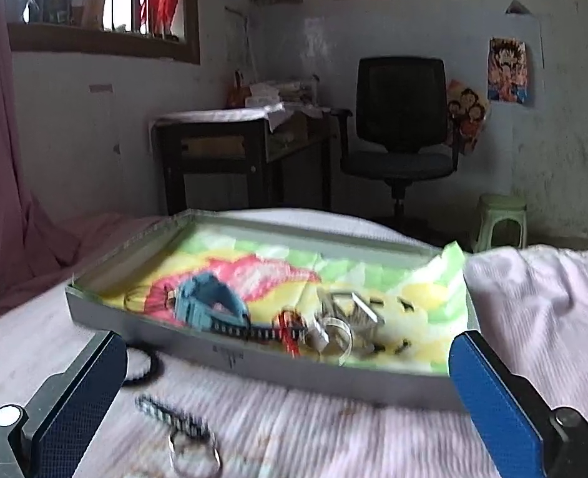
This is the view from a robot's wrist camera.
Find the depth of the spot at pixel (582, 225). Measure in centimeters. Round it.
Around 188 centimeters.

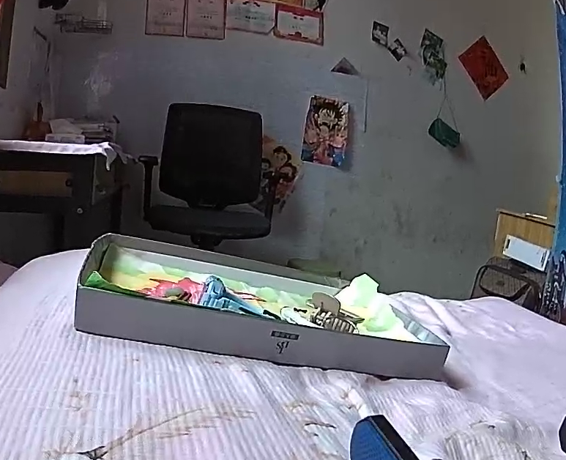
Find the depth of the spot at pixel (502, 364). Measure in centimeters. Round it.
Around 52 centimeters.

